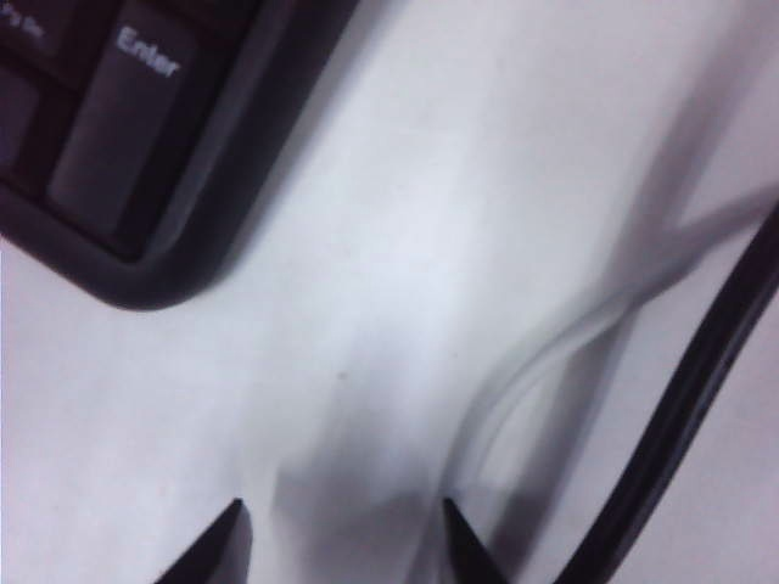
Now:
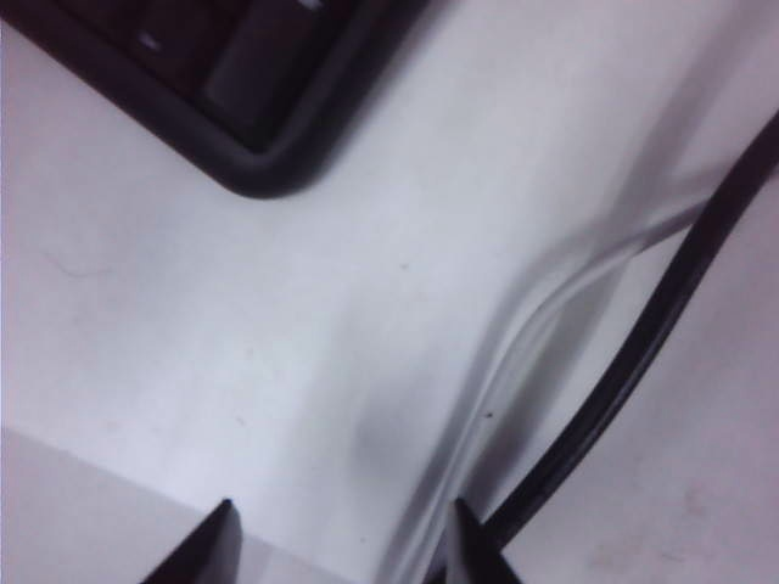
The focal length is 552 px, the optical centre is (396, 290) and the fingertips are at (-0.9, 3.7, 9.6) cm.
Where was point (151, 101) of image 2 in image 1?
out of view
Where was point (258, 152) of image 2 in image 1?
[130, 260]
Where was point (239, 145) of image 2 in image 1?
[105, 253]
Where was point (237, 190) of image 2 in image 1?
[118, 304]
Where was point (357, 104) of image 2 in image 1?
[254, 186]
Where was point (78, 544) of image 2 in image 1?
out of view
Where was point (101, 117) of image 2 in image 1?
out of view
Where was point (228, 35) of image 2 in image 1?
[69, 119]
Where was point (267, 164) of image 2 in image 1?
[143, 272]
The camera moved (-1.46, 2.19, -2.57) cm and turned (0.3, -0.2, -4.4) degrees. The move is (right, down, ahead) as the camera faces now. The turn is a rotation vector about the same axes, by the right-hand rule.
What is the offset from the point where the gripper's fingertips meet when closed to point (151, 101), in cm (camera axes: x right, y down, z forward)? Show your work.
Same point in image 1: out of view, so can't triangulate
Depth by eye ≈ 12.2 cm
Right of the camera = (x − centre x) × depth / focal length = (151 − 396) × 12.2 / 552 = -5.4 cm
Down from the camera = (y − centre y) × depth / focal length = (101 − 290) × 12.2 / 552 = -4.2 cm
Offset = (right, down, depth) − fingertips = (-5.4, -4.2, 12.2) − (-0.9, 3.7, 9.6) = (-4.5, -7.9, 2.6) cm
Would closing now pinch that exact spot? no
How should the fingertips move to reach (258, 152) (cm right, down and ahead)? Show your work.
Same point in image 1: (130, 260)
Lens distortion: small
With the camera's turn undone = (130, 260) rotated by (-0.3, 0.2, 4.4) degrees = (135, 243)
Shift in x = 135 − 258 = -123 px
Pixels from centre = 135 − 396 = -261 px
Depth = (focal length × move right − pixels from centre × move ahead) / shift = (552 × (-1.46) − (-261) × (-2.57)) / (-123) = (-805.92 − 670.77) / (-123) = -1476.69 / (-123) = 12.0 cm
Right of the camera = (x − centre x) × depth / focal length = (258 − 396) × 12.0 / 552 = -3.0 cm
Down from the camera = (y − centre y) × depth / focal length = (152 − 290) × 12.0 / 552 = -3.0 cm
Offset = (right, down, depth) − fingertips = (-3.0, -3.0, 12.0) − (-0.9, 3.7, 9.6) = (-2.1, -6.7, 2.4) cm
Would closing now pinch that exact spot? no
